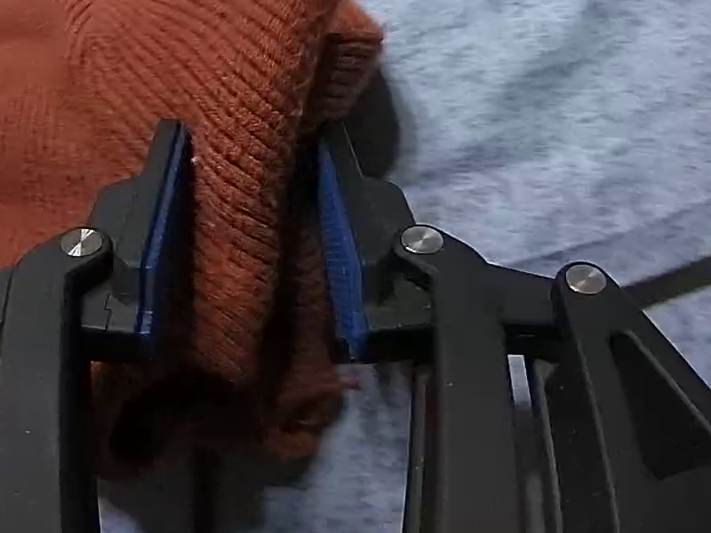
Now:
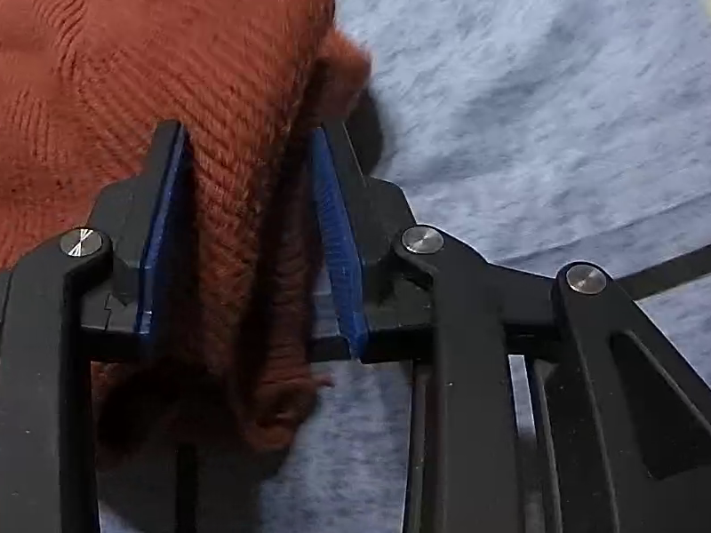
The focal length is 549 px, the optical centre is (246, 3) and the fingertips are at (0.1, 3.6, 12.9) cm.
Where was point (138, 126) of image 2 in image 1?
[154, 118]
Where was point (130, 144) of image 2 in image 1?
[146, 137]
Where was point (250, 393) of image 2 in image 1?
[273, 398]
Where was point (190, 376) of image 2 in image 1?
[212, 382]
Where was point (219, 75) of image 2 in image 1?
[228, 61]
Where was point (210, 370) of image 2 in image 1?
[227, 374]
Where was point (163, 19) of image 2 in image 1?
[174, 2]
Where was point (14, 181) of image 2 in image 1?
[23, 177]
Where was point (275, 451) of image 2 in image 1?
[299, 458]
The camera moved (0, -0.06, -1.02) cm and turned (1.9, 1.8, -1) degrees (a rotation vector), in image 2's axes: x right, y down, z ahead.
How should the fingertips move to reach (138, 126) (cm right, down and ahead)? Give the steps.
Match in image 1: (154, 118)
Lens distortion: too large to triangulate
Estimated depth ~ 13.5 cm
Right of the camera ~ -2.8 cm
Down from the camera ~ 3.1 cm
From the fingertips = (right, down, depth) - fingertips = (-2.8, 3.1, 13.5) - (0.1, 3.6, 12.9) = (-2.9, -0.5, 0.6) cm
Between the fingers? maybe
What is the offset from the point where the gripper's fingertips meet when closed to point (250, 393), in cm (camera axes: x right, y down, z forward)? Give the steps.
Match in image 1: (273, 398)
Lens distortion: significant, but it mostly cancels in the depth
Corrected for the turn = (273, 398) rotated by (-1.9, -1.8, 1) degrees = (249, 426)
Disparity in y = 426 - 393 = 33 px
Pixels from centre = 426 - 3 = 423 px
Depth = (focal length * move down - pixels from centre * move ahead) / disparity = (549 * (-0.06) - 423 * (-1.02)) / 33 = (-32.94 - (-431.46)) / 33 = 398.52 / 33 = 12.1 cm
Right of the camera ~ 0.1 cm
Down from the camera ~ 10.5 cm
From the fingertips = (right, down, depth) - fingertips = (0.1, 10.5, 12.1) - (0.1, 3.6, 12.9) = (0.0, 6.9, -0.8) cm
Between the fingers? no
